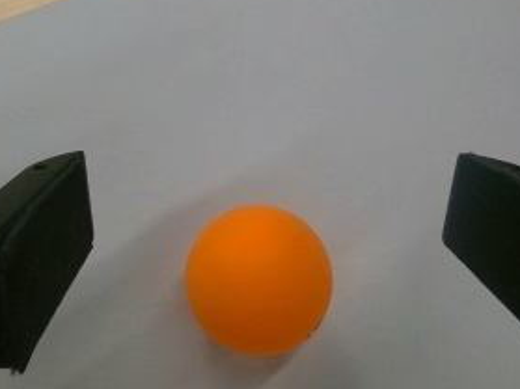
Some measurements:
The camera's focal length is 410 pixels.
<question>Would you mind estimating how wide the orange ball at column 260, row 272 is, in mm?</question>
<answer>37</answer>
